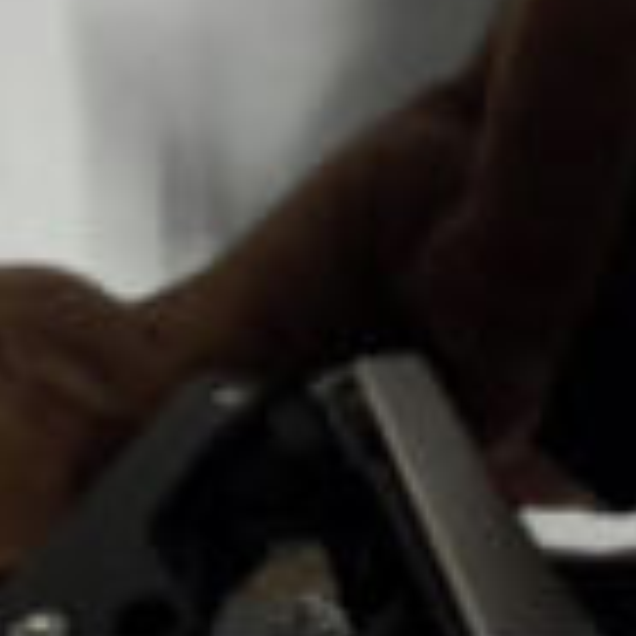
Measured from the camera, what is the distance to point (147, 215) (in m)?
0.245

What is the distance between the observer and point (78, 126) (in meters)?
0.233

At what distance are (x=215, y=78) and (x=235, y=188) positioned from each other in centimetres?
3.2

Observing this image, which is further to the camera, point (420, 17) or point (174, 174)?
point (174, 174)

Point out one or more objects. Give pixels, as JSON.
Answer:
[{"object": "deer", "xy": [584, 106]}]

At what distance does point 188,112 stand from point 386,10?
6.2 cm

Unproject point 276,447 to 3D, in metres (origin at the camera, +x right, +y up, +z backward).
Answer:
(-0.005, -0.017, -0.111)

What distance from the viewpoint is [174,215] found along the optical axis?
0.244m

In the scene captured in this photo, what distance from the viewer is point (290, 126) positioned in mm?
229

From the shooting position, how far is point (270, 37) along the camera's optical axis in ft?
0.711

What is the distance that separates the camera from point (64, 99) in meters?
0.230

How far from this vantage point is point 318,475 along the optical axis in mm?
111

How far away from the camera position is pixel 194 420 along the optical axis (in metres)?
0.108

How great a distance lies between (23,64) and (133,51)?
0.104ft

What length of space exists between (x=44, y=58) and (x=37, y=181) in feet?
0.122

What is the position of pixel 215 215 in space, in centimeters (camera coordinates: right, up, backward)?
(-3.0, 3.1, -24.3)

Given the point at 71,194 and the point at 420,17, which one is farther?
the point at 71,194
